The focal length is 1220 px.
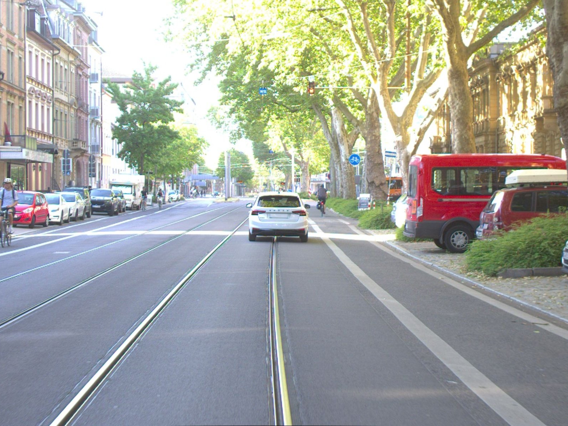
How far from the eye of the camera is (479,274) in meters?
23.3

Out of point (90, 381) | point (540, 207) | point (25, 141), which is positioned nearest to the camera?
point (90, 381)

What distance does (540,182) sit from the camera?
26259 millimetres

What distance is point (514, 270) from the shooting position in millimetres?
21910

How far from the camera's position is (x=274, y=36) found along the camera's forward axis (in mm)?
60108

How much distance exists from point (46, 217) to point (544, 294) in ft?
115

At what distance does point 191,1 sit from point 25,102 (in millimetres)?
16459

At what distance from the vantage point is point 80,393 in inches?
355

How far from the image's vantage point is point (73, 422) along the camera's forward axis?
8.06 meters

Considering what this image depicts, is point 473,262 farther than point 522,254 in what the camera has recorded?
Yes

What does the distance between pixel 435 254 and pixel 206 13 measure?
38443 mm

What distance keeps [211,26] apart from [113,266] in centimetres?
4326

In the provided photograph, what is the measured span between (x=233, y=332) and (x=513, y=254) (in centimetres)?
1060

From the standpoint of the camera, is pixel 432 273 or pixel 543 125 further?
pixel 543 125

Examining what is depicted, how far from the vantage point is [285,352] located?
11.6m

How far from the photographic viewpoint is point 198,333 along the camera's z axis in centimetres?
1291

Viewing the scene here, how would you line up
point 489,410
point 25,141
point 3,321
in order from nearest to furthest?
1. point 489,410
2. point 3,321
3. point 25,141

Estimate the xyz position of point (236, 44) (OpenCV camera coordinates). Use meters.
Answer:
(-2.67, -9.34, 67.89)

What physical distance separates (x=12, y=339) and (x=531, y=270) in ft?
38.9

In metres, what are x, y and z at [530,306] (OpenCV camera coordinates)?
(3.58, 1.34, 17.77)

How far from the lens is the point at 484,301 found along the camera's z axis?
58.8 feet

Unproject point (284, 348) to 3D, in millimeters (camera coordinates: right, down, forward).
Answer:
(6, 1319, 11928)

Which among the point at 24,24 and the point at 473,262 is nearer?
the point at 473,262
